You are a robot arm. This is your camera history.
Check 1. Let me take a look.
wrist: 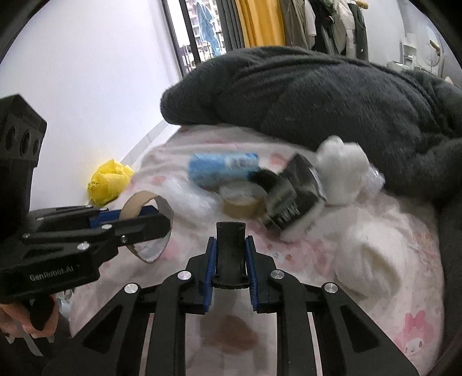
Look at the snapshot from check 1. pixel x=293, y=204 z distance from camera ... 0.127 m.
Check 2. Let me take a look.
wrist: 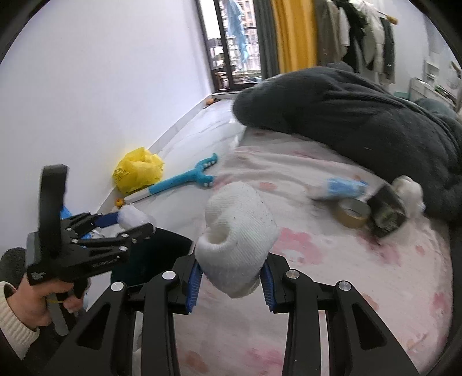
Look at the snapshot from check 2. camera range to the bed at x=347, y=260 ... 0.164 m.
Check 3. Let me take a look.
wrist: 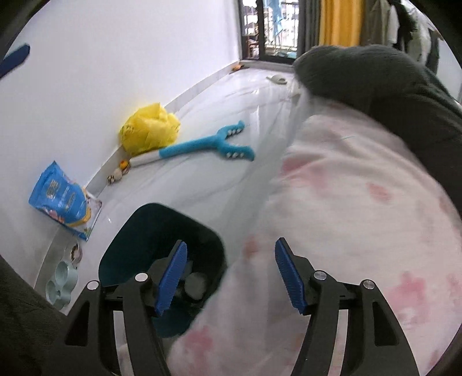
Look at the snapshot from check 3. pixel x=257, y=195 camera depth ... 0.669 m.
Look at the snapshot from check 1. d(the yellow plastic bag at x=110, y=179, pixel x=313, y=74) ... 1.096 m.
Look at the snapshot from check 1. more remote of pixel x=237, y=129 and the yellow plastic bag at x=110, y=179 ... The yellow plastic bag at x=110, y=179.
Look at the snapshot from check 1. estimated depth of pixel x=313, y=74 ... 0.200 m.
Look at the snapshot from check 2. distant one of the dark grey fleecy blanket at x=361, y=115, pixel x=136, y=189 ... Pixel x=136, y=189.
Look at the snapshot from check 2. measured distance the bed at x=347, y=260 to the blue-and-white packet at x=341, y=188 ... 0.087 m.
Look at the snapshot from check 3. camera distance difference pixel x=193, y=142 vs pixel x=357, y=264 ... 0.732 m.
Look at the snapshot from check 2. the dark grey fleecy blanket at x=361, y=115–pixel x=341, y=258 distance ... 0.267 m.
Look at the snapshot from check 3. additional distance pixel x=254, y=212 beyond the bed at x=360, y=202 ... 0.509 m.
